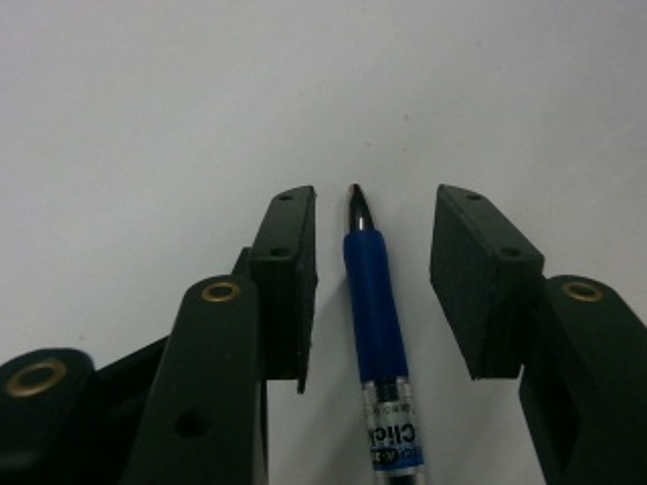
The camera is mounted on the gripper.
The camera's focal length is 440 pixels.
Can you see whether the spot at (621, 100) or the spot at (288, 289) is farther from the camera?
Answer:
spot at (621, 100)
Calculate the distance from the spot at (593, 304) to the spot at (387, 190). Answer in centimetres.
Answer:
7.5
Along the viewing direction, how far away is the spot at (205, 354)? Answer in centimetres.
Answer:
6.2
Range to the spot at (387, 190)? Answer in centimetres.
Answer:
13.5
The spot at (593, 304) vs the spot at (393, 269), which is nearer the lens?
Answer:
spot at (593, 304)
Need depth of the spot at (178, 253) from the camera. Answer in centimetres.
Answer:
13.3
